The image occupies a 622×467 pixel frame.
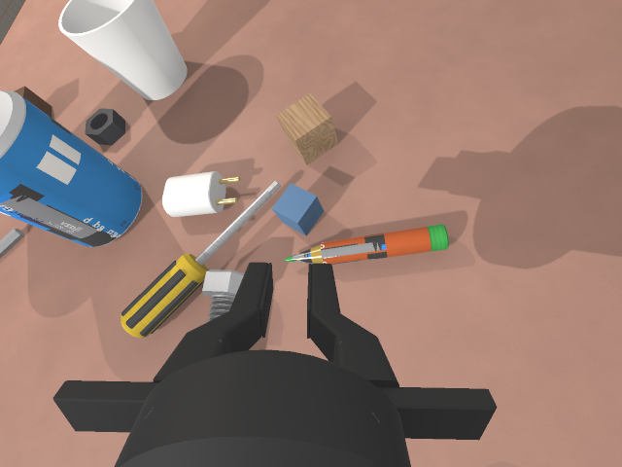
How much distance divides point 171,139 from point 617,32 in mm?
373

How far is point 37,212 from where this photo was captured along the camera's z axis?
224 mm

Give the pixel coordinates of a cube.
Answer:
(298, 209)

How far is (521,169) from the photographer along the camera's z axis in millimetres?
217

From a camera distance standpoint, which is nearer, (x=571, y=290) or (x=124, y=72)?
(x=571, y=290)

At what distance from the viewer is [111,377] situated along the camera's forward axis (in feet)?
0.77

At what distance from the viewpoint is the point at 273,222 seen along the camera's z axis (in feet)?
0.82

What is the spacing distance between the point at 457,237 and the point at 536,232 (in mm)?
46

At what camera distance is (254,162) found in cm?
27.7

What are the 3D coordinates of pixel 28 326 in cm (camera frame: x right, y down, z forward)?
(-23.6, 7.8, 27.1)

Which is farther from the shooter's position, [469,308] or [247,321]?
[469,308]

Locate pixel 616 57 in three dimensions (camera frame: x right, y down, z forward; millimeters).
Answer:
(218, -125, 231)

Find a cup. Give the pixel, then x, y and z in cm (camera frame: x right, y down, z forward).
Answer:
[127,43], at (-15.8, -16.4, 28.0)

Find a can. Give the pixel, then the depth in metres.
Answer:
[60, 178], 0.220 metres

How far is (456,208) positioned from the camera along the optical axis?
0.22m

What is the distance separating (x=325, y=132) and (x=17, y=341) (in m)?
0.30

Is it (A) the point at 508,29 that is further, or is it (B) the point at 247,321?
(A) the point at 508,29

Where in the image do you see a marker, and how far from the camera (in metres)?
(376, 246), 0.206 metres

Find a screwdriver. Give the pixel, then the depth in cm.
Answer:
[180, 279], 22.4 cm

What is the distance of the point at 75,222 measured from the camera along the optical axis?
0.24 meters

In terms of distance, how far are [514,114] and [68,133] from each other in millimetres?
321

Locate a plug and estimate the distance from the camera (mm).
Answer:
[196, 194], 248 mm

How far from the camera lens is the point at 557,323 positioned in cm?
17.9
